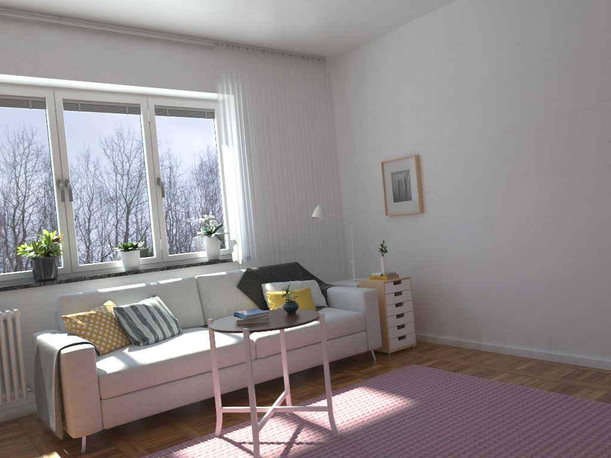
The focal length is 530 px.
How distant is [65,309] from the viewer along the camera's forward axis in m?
3.67

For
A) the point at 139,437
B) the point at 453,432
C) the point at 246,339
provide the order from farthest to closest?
1. the point at 139,437
2. the point at 453,432
3. the point at 246,339

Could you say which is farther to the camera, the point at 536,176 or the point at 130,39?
the point at 130,39

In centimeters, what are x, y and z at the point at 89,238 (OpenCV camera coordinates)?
(-178, 0, 435)

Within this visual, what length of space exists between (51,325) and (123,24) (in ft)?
7.92

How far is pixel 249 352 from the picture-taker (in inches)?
103

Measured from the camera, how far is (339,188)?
5678 millimetres

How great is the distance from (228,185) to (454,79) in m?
2.16

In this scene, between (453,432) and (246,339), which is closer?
(246,339)

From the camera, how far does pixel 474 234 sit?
14.4 feet

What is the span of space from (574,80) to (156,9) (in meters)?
3.07

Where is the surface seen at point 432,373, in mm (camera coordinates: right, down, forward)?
(935, 990, 3885)

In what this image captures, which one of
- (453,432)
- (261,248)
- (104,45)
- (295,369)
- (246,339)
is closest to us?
(246,339)

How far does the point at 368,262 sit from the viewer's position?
17.8 feet

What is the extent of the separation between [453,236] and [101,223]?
2988 millimetres

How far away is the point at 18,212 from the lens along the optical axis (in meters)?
4.04

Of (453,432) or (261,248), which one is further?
(261,248)

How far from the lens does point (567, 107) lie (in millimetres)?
3703

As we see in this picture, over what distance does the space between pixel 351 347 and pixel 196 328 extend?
1221mm

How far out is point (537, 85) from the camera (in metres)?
3.86

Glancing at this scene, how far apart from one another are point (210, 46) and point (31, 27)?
1477 millimetres

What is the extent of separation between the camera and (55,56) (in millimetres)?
4000

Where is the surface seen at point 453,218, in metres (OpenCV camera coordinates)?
(1.27, -0.17, 4.54)
